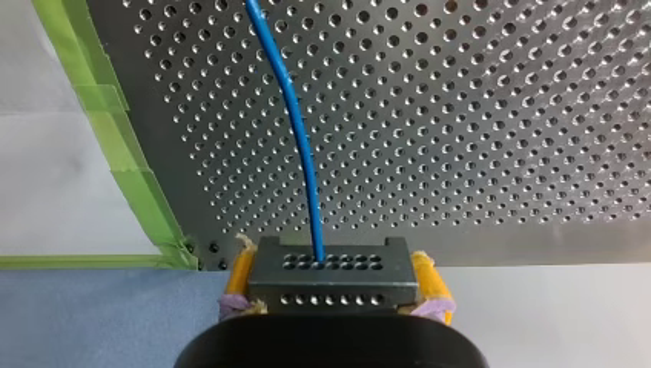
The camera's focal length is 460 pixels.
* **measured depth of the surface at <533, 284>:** 21.5 inches
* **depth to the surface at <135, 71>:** 14.9 inches
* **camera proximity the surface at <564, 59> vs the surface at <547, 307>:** the surface at <564, 59>
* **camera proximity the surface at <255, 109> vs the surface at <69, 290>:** the surface at <255, 109>
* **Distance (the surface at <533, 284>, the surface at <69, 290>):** 23.7 inches
